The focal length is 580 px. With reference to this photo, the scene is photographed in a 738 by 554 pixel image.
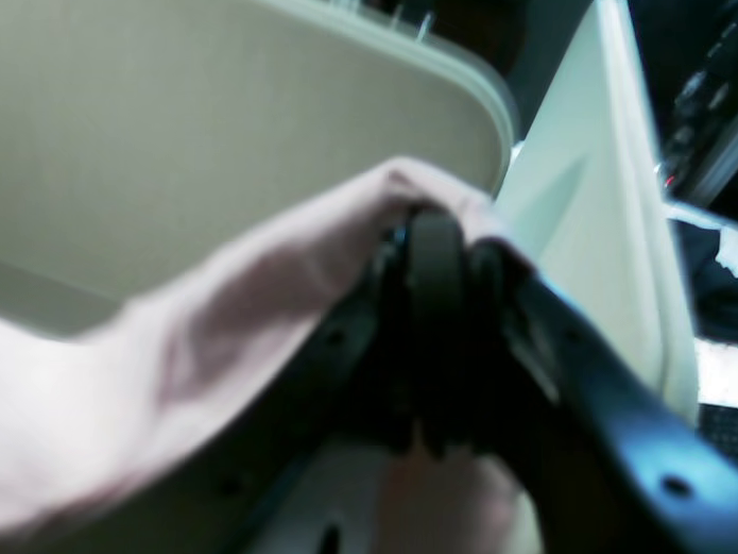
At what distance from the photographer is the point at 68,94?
480 millimetres

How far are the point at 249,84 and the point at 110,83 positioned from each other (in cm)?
10.6

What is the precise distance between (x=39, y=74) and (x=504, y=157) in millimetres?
351

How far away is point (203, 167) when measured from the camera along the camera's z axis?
1.619ft

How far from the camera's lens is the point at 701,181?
148.4 centimetres

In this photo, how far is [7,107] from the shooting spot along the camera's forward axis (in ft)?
1.640

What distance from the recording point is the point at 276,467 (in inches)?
2.47

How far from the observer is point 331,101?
434mm

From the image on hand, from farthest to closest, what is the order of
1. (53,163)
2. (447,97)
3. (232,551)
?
1. (53,163)
2. (447,97)
3. (232,551)

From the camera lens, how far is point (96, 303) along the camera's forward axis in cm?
59.3

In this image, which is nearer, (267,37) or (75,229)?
(267,37)

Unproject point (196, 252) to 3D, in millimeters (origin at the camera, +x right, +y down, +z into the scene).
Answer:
(-147, -21, 540)

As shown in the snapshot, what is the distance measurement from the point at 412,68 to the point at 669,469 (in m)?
0.391

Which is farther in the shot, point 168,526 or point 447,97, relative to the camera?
point 447,97

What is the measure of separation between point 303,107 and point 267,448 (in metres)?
0.403

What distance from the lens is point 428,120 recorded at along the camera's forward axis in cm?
42.4

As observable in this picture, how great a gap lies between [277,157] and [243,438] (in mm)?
419

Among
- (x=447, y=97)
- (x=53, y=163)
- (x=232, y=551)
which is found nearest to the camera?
(x=232, y=551)

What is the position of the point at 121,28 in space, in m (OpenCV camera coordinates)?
(-0.170, -0.174, 0.440)

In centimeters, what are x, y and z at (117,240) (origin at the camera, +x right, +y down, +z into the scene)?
(-21.8, -3.2, 55.5)

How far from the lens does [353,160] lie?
0.454 metres

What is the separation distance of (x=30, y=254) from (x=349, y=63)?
1.185 ft
